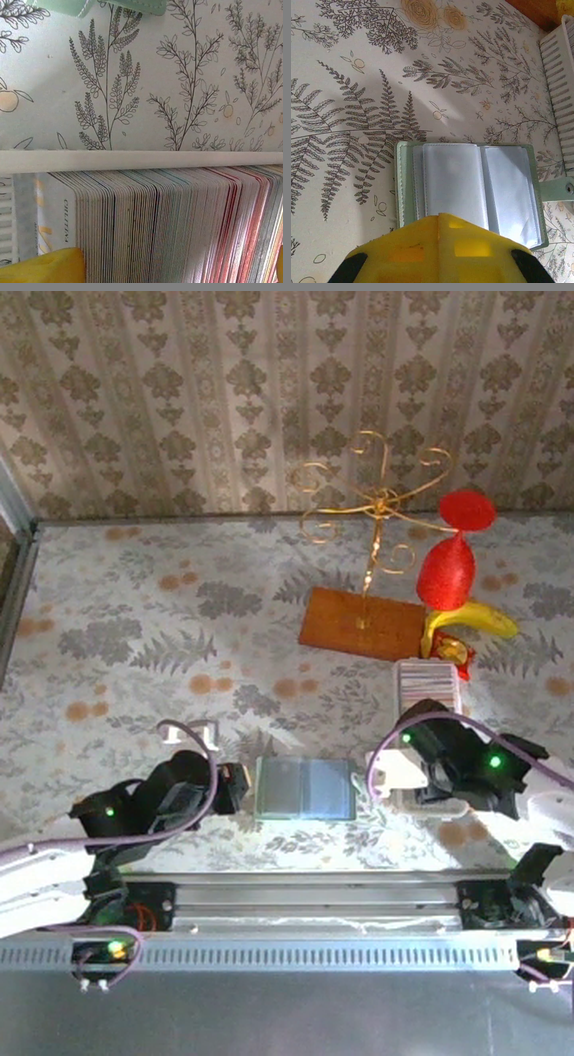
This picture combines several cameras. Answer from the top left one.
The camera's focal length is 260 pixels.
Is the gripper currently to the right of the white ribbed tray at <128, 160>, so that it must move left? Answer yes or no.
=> yes
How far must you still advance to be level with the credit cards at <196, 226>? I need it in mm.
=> About 26 millimeters along the axis.
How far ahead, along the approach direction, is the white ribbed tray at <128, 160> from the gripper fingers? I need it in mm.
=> About 28 millimeters.
